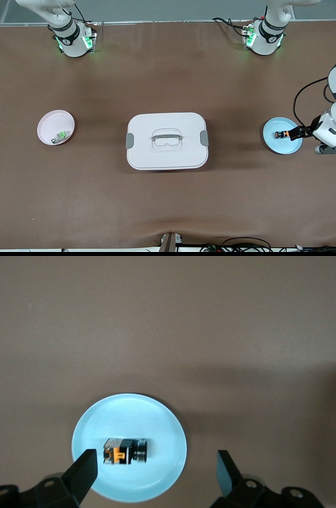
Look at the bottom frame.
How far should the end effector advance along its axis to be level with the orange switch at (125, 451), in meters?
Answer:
Along the tool axis, the orange switch at (125, 451) sits beyond the tool tip by 0.142 meters.
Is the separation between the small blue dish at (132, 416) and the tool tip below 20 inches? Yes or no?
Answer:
yes
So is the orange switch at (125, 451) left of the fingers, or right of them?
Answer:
Measured against the claw, the orange switch at (125, 451) lies left.
